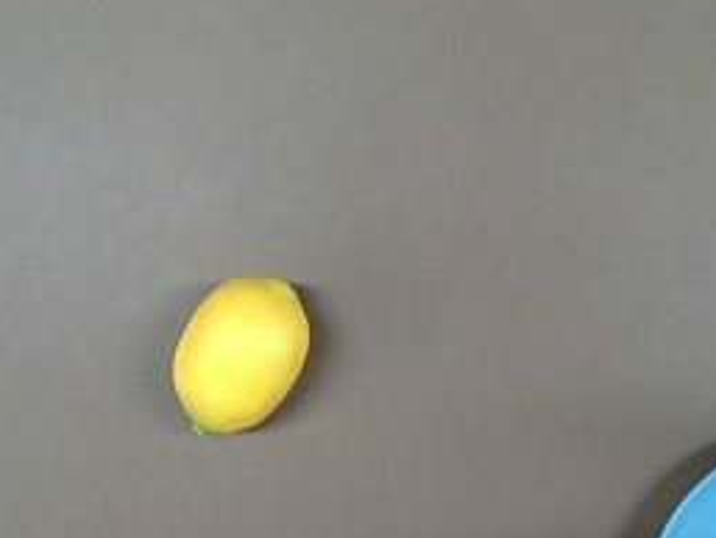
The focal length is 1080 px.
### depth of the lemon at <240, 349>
Roughly 53.7 cm.

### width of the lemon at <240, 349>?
Roughly 6.6 cm.

